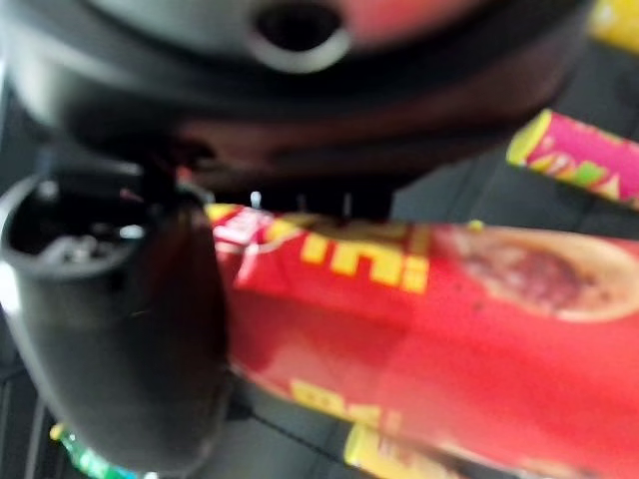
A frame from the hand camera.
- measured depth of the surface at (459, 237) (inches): 3.4
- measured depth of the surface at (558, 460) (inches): 2.8
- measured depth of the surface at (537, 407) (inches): 2.8
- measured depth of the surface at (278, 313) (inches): 3.2
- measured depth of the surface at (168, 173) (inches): 2.5
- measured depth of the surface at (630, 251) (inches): 3.2
